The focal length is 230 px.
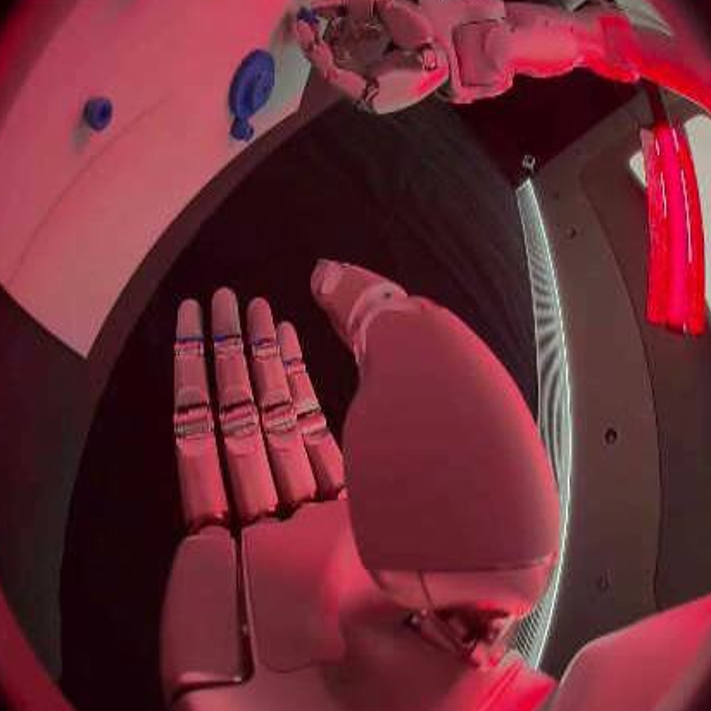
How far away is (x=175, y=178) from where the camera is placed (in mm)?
148

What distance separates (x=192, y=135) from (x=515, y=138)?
2.981m

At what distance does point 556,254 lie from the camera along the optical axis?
5.239ft

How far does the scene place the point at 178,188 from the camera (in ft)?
0.525

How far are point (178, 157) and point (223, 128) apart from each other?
0.060 metres

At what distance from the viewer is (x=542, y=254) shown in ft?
5.740

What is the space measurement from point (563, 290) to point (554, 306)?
139mm

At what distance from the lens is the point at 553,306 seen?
62.31 inches

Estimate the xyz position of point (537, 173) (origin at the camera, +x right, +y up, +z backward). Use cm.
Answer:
(208.0, 169.8, -185.3)

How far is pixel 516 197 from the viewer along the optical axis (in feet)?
7.026

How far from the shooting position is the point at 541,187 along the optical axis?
1802 mm

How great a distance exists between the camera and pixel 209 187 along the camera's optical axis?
21.4cm

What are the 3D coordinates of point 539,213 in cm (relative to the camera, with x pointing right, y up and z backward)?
(193.7, 122.4, -181.5)

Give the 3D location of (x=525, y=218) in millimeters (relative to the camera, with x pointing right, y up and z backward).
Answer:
(1883, 1238, -1994)

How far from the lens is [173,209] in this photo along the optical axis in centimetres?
16.8
